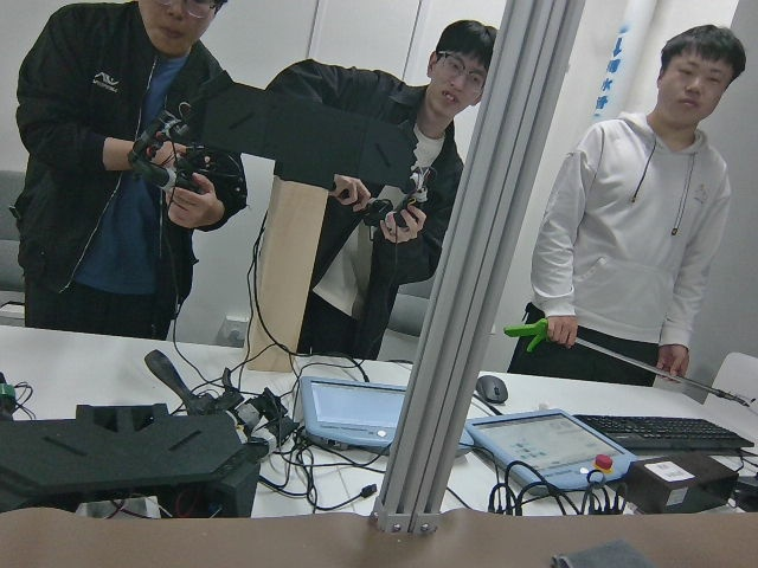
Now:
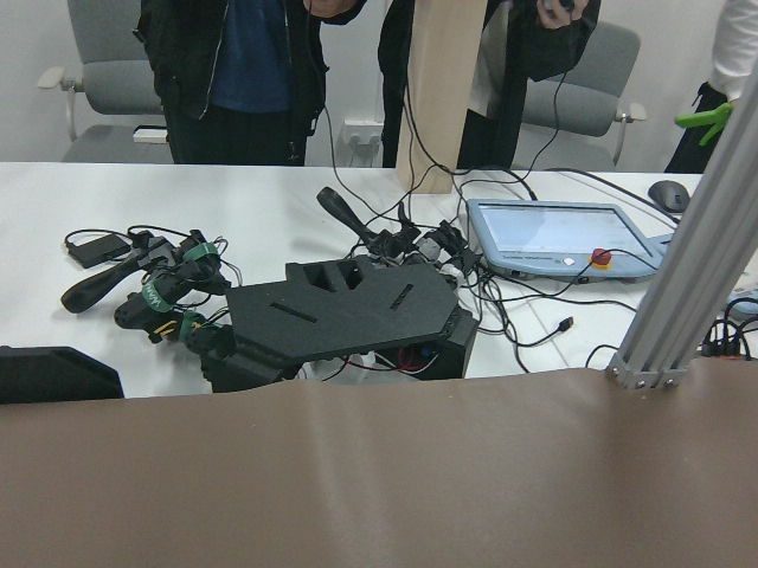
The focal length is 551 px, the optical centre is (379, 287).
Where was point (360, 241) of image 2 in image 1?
[183, 406]
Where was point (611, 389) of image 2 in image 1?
[370, 533]
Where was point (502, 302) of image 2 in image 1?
[312, 467]
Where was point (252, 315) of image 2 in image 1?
[18, 446]
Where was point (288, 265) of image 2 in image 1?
[79, 406]
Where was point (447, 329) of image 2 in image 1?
[221, 471]
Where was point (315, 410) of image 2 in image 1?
[51, 538]
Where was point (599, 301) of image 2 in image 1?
hidden
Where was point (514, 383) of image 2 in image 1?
[275, 524]
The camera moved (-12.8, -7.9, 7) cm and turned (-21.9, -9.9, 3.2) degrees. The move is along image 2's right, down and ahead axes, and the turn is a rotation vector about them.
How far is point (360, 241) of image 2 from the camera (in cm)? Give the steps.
In image 1: (183, 406)
Lens distortion: small
With the camera's turn undone = (183, 406) rotated by (21.9, 9.9, -3.2) degrees = (288, 199)
Disparity in x = 288 - 360 = -72 px
Pixels from centre = 288 - 379 = -91 px
Depth = (focal length × move right - pixels from centre × move ahead) / disparity = (551 × (-12.8) - (-91) × 7) / (-72) = (-7052.8 - (-637)) / (-72) = -6415.8 / (-72) = 89.1 cm
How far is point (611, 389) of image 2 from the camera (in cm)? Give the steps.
In image 1: (370, 533)
Lens distortion: small
With the camera's turn undone = (370, 533) rotated by (21.9, 9.9, -3.2) degrees = (471, 307)
Disparity in x = 471 - 611 = -140 px
Pixels from centre = 471 - 379 = 92 px
Depth = (focal length × move right - pixels from centre × move ahead) / disparity = (551 × (-12.8) - 92 × 7) / (-140) = (-7052.8 - 644) / (-140) = -7696.8 / (-140) = 55.0 cm
